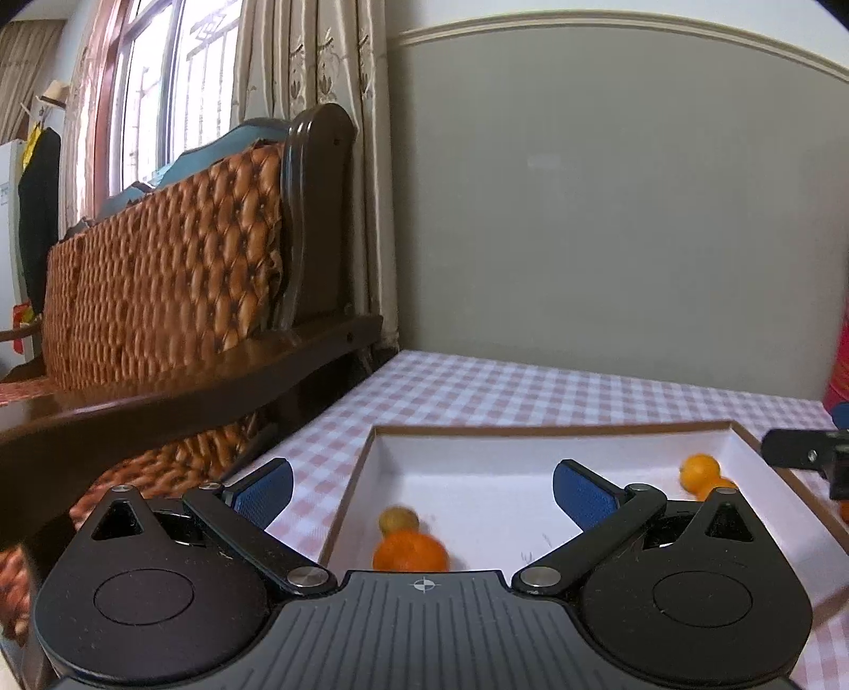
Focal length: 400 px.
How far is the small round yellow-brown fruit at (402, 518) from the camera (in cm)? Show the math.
True size ≈ 2.4 cm
Endpoints: (378, 523), (417, 516)
Apparent size = √((417 - 378)² + (523 - 516)²) = 40 px
Depth = focal length × true size / apparent size = 400 × 2.4 / 40 = 24.0 cm
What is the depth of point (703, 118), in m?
0.366
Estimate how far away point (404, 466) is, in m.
0.309
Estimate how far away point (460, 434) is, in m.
0.299
